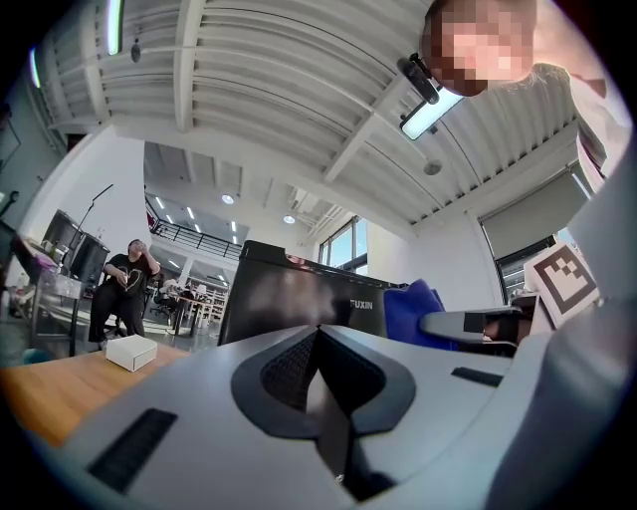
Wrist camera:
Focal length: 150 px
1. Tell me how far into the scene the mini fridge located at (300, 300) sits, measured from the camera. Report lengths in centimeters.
Approximately 21.3 centimeters
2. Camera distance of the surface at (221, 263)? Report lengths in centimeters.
Approximately 480.1 centimeters
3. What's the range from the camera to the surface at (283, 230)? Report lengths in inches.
Approximately 235.3 inches
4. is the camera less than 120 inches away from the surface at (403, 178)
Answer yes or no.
Yes
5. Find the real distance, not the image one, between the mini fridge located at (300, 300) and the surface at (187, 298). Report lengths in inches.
Approximately 135.0 inches
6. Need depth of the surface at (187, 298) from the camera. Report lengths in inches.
Approximately 93.0 inches
